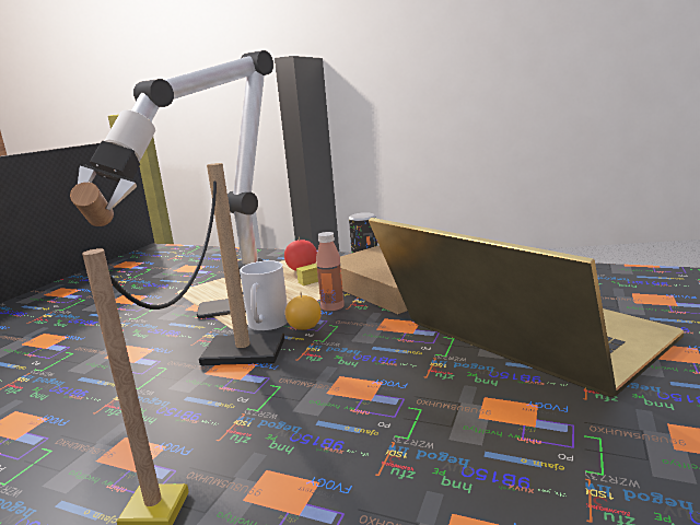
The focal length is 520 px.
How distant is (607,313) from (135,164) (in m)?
0.89

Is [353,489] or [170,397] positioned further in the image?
[170,397]

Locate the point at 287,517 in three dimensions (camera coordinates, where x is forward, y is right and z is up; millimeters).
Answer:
(521, -63, -258)

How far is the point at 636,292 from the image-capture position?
98.7 cm

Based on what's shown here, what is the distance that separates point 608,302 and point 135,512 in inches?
33.00

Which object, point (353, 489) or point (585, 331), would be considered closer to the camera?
point (353, 489)

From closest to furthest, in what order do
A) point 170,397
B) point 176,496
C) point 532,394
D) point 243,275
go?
point 176,496
point 532,394
point 170,397
point 243,275

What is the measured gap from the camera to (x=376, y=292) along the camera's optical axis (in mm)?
1012

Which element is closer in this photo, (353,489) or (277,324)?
(353,489)

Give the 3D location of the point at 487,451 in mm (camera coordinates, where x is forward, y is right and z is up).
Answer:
(593, 158, -217)

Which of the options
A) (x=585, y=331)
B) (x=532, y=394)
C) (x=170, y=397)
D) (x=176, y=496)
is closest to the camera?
(x=176, y=496)

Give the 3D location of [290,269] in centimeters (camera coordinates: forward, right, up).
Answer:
(128.4, -14.8, -1.8)

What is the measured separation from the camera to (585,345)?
0.64 metres

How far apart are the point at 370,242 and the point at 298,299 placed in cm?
36.0

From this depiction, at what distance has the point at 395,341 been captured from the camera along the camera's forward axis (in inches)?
34.25

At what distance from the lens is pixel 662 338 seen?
2.578 feet

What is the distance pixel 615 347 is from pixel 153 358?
0.74m

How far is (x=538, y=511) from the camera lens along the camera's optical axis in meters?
0.50

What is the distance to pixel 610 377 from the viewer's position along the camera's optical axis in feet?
2.13

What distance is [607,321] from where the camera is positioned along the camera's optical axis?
0.86 m

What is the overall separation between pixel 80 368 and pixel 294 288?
17.84 inches

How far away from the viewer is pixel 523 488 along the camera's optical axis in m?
0.53

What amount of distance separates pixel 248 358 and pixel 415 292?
0.29 metres
